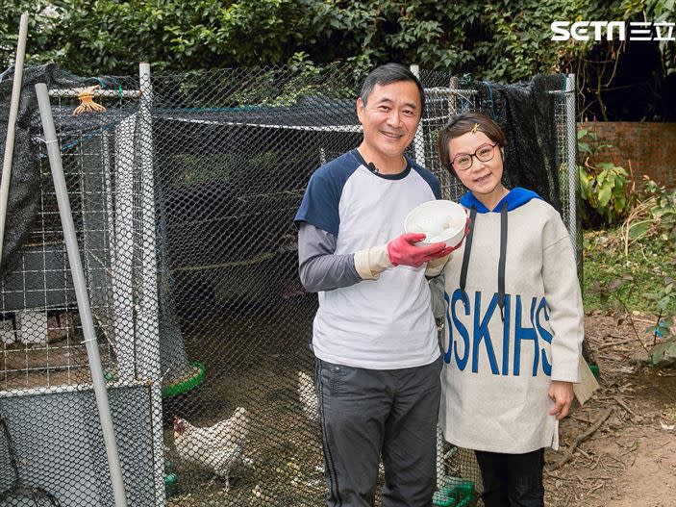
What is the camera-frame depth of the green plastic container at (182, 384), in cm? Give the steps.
Edges: (163, 398), (203, 364)
True size across the view ~ 25.3 cm
Apparent size = sqrt((203 - 163)**2 + (398 - 364)**2) = 52 px
Focal length ~ 730 px
Depth = focal length * true size / apparent size = 730 * 25.3 / 52 = 355.2 cm
